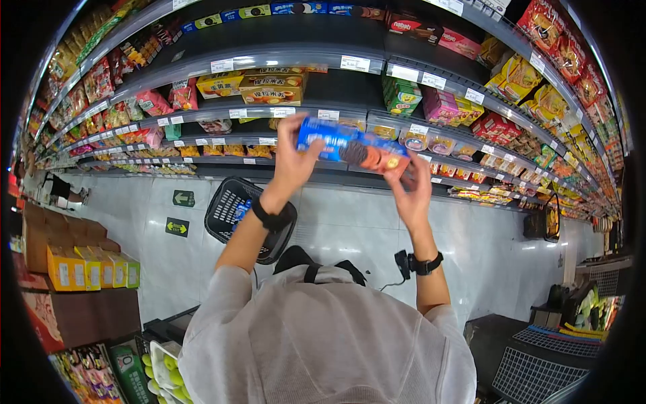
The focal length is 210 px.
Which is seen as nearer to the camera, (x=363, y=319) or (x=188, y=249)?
(x=363, y=319)

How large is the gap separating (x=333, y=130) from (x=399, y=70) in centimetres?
36.0

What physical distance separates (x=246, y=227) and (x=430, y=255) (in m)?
0.380

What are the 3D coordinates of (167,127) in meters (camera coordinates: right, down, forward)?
(-0.943, -0.452, 0.924)

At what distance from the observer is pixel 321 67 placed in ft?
2.513

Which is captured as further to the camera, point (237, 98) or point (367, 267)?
point (367, 267)

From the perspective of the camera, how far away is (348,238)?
5.206ft

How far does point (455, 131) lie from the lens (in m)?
0.766

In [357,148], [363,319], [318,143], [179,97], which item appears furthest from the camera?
[179,97]

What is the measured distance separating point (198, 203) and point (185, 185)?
0.814 ft

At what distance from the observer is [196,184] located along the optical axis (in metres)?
1.616

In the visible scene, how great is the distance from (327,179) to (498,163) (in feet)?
4.129

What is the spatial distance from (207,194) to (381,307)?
5.710 feet

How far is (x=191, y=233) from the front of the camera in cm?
155.1

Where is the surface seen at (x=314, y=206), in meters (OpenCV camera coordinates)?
(-0.076, 0.033, 1.604)

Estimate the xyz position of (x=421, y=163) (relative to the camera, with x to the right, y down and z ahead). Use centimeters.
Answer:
(18.5, -7.4, 35.6)

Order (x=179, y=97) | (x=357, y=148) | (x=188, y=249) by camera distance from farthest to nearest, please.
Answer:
(x=188, y=249)
(x=179, y=97)
(x=357, y=148)

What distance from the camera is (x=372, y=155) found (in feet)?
1.197

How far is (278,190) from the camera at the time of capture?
0.372 m

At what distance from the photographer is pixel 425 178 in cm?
35.6

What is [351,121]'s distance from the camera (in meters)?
0.918

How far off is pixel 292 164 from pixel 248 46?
50.9 cm
